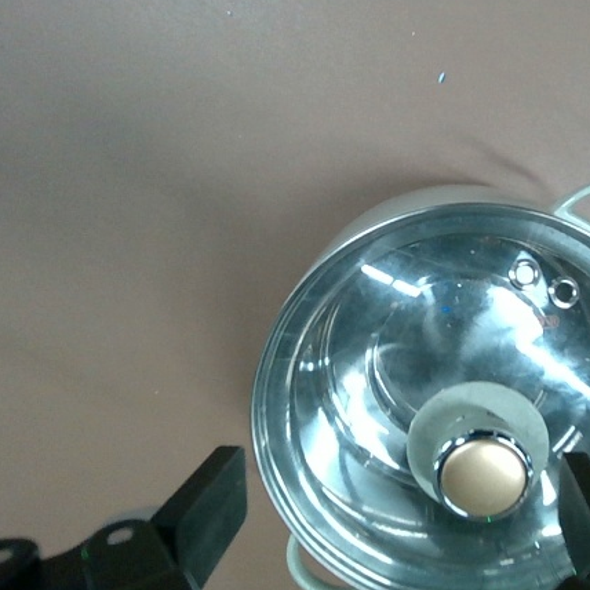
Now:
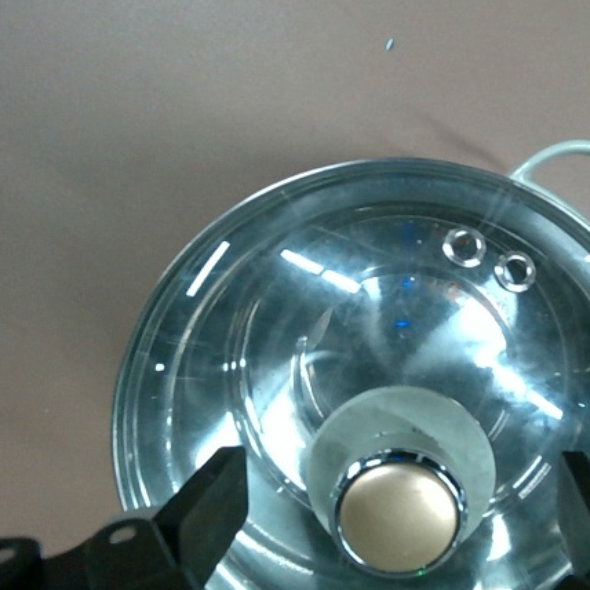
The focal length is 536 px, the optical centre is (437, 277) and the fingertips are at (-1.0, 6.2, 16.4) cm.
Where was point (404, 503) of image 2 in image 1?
[487, 468]
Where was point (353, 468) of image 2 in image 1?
[447, 444]
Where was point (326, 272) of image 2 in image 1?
[392, 281]
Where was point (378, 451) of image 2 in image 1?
[465, 431]
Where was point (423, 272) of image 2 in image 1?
[473, 277]
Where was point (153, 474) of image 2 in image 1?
[281, 456]
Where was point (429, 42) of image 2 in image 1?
[475, 74]
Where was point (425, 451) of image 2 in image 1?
[498, 429]
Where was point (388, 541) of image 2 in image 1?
[477, 495]
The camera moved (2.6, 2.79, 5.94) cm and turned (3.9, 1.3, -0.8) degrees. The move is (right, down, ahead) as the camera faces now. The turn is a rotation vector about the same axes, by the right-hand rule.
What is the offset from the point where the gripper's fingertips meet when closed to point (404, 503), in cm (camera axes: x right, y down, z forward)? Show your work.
Match in image 1: (487, 468)
Lens distortion: small
Without the rotation = (487, 468) rotated by (-3.9, -1.3, 0.8) degrees = (473, 510)
Parallax in x = 473 - 404 = 69 px
Pixels from centre = 473 - 437 = 36 px
Depth = (focal length · move right - pixels from centre · move ahead) / parallax = (536 · 2.6 - 36 · 5.94) / 69 = (1393.6 - 213.84) / 69 = 1179.76 / 69 = 17.1 cm
Right of the camera = (x - centre x) · depth / focal length = (404 - 437) · 17.1 / 536 = -1.1 cm
Down from the camera = (y - centre y) · depth / focal length = (503 - 277) · 17.1 / 536 = 7.2 cm
Offset = (right, down, depth) - fingertips = (-1.1, 7.2, 17.1) - (-1.0, 6.2, 16.4) = (-0.1, 1.0, 0.7) cm
Is that point where the fingertips would close? maybe
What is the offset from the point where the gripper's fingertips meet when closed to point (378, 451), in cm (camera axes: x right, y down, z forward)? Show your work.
Match in image 1: (465, 431)
Lens distortion: small
Without the rotation = (465, 431) rotated by (-3.9, -1.3, 0.8) degrees = (451, 471)
Parallax in x = 451 - 378 = 73 px
Pixels from centre = 451 - 437 = 14 px
Depth = (focal length · move right - pixels from centre · move ahead) / parallax = (536 · 2.6 - 14 · 5.94) / 73 = (1393.6 - 83.16) / 73 = 1310.44 / 73 = 18.0 cm
Right of the camera = (x - centre x) · depth / focal length = (378 - 437) · 18.0 / 536 = -2.0 cm
Down from the camera = (y - centre y) · depth / focal length = (451 - 277) · 18.0 / 536 = 5.8 cm
Offset = (right, down, depth) - fingertips = (-2.0, 5.8, 18.0) - (-1.0, 6.2, 16.4) = (-1.0, -0.4, 1.6) cm
Is that point where the fingertips would close? no
